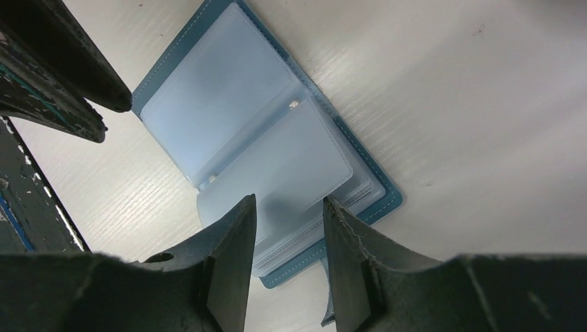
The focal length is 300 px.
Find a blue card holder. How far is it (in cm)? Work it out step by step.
Position in the image: (251, 131)
Edge pixels: (195, 187), (319, 90)
Span in the image = √((319 - 195)² + (187 - 90)²) = 157 px
True span ≈ 9.8 cm
Distance from the camera = focal length × true span / span in the image = 300 × 9.8 / 157 = 18.7 cm
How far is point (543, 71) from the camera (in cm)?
13.2
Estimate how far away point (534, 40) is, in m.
0.131
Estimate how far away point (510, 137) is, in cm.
14.0
